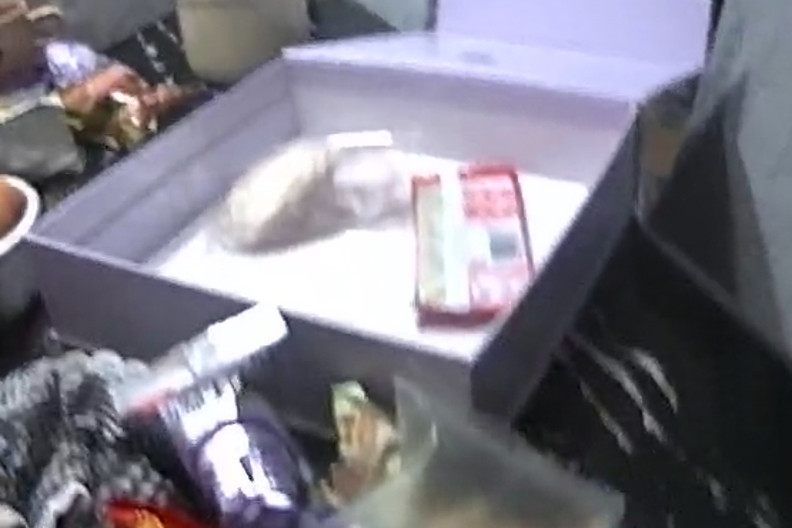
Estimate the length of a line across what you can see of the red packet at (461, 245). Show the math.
True span ≈ 5.4 cm
Edges: (415, 247), (528, 244)
Span in the image = sqrt((528 - 415)^2 + (247 - 244)^2) = 113 px
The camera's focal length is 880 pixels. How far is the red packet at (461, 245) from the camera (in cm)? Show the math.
Distance = focal length * true span / span in the image = 880 * 5.4 / 113 = 42.1 cm
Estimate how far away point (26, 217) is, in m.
0.405
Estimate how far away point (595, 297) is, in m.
0.392
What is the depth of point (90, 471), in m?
0.296
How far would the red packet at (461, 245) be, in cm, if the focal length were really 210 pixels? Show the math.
Distance = focal length * true span / span in the image = 210 * 5.4 / 113 = 10.0 cm
